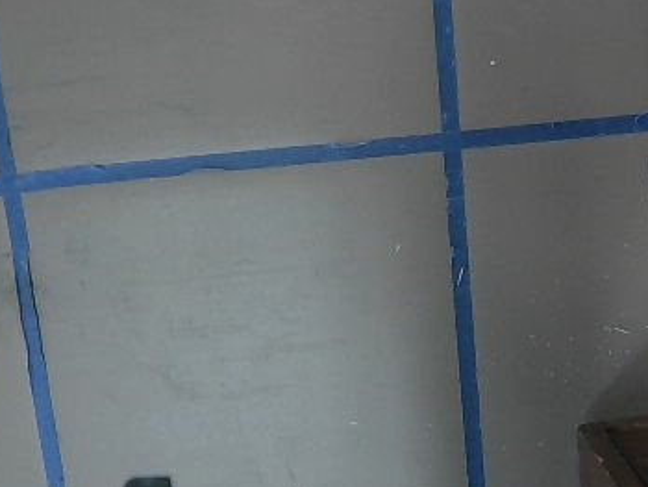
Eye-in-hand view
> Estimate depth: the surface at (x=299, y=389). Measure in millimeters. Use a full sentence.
The camera sees the surface at (x=299, y=389) at a depth of 483 mm.
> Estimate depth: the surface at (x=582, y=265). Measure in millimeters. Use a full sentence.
The camera sees the surface at (x=582, y=265) at a depth of 464 mm.
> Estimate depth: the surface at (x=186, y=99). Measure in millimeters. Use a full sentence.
The camera sees the surface at (x=186, y=99) at a depth of 466 mm.
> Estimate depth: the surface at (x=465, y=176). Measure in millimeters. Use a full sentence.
The camera sees the surface at (x=465, y=176) at a depth of 462 mm.
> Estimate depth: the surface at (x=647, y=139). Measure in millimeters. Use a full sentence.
The camera sees the surface at (x=647, y=139) at a depth of 453 mm.
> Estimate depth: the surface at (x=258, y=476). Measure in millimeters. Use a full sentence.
The camera sees the surface at (x=258, y=476) at a depth of 491 mm.
